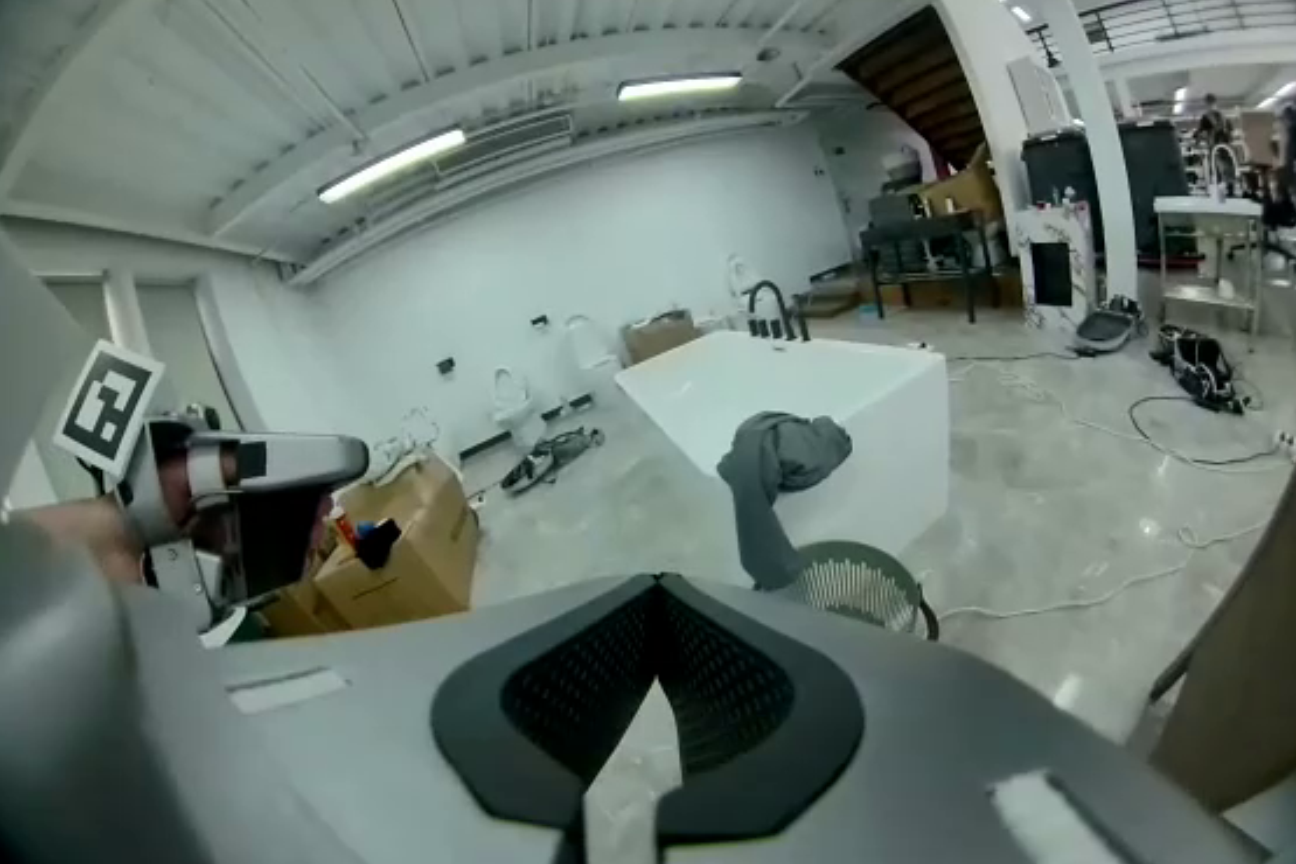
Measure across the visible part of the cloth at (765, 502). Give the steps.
Physical span ≈ 32.1 cm
Edges: (741, 561), (801, 419)
Span in the image = sqrt((801 - 741)^2 + (561 - 419)^2) = 154 px
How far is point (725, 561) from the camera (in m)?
1.042
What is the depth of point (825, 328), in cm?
323.6
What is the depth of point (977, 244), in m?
2.162
